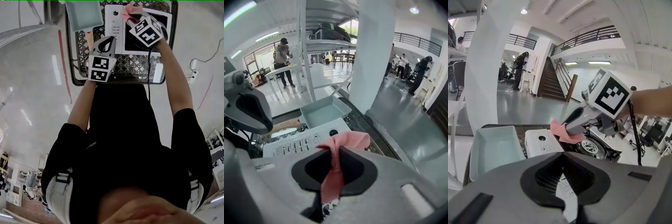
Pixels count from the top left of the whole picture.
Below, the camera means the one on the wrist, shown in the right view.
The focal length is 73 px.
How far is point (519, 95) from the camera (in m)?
2.183
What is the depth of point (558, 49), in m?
4.111
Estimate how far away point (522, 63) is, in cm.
226.0
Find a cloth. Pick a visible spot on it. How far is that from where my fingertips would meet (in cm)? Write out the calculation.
Where the fingertips would meet: at (565, 148), depth ≈ 11.0 cm
Cloth: at (558, 130), depth ≈ 20.3 cm
Forward = object depth − fingertip depth = 20.3 − 11.0 = 9.3 cm
Right of the fingertips ≈ -1.3 cm
Down from the fingertips ≈ -0.8 cm
Distance = √(forward² + right² + down²) = √(9.3² + (-1.3)² + (-0.8)²) = 9.4 cm
